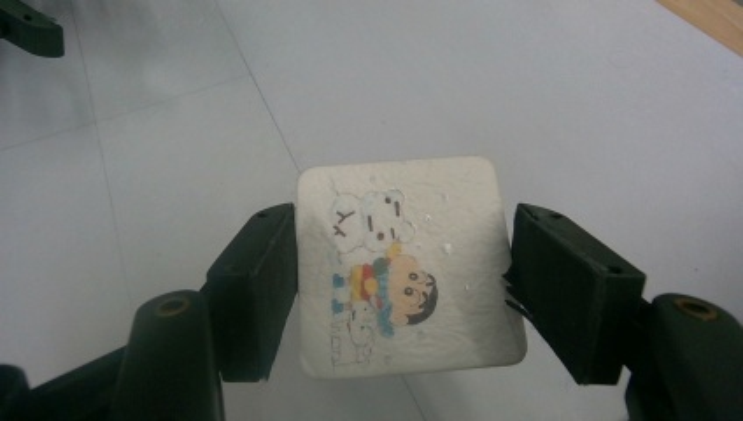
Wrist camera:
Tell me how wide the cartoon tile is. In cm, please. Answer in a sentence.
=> To fit around the cartoon tile, the fingers should spread 4.7 centimeters.
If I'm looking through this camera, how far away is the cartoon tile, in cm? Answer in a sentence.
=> Seen from the camera, the cartoon tile lies at a depth of 8.7 centimeters.
